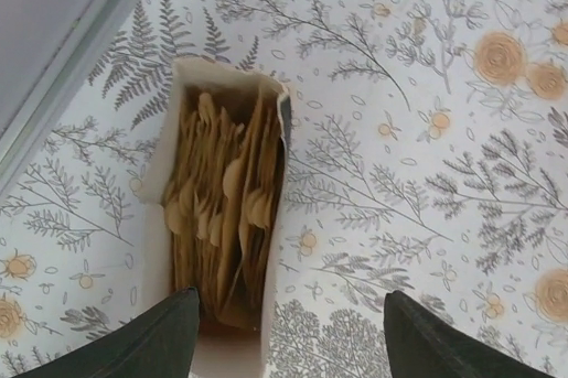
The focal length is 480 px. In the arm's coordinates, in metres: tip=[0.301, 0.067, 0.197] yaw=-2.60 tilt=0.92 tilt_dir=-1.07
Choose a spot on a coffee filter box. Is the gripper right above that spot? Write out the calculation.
Coffee filter box: pixel (229, 357)
Spot straight below the gripper: (281, 277)
Offset right in the picture ≈ -0.026 m
Offset up in the picture ≈ -0.034 m
Picture right, in the arm's axes = (cos(yaw), sin(yaw)) = (cos(-2.60), sin(-2.60)) = (-0.857, -0.516)
Picture up, in the arm's axes = (-sin(yaw), cos(yaw)) = (0.516, -0.857)
Move = offset right · picture right + offset up · picture up = -0.026 · (-0.857, -0.516) + (-0.034) · (0.516, -0.857) = (0.005, 0.043) m
Target = tip + move = (0.301, 0.067) + (0.005, 0.043) = (0.306, 0.110) m
Length of the move = √(0.005² + 0.043²) = 0.043 m
Lined up (within 0.02 m)? 0.043 ≥ 0.02, so no
